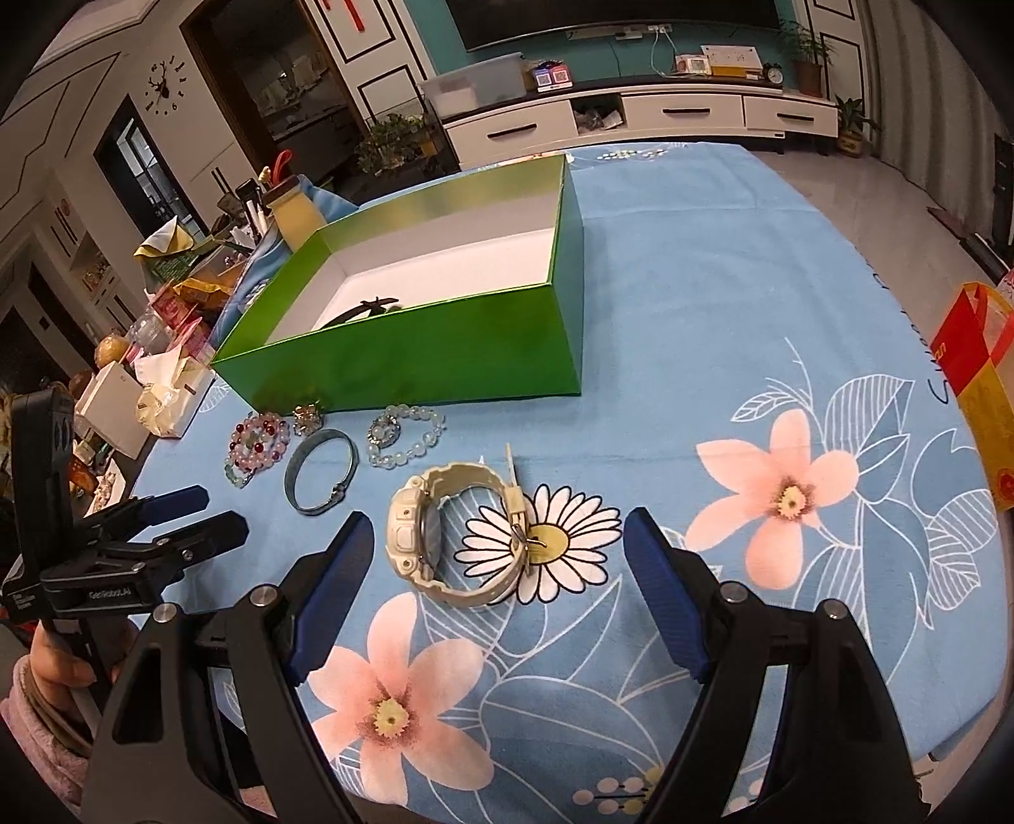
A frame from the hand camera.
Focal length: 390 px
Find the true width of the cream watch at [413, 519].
6.0 cm
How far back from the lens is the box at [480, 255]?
33.8 cm
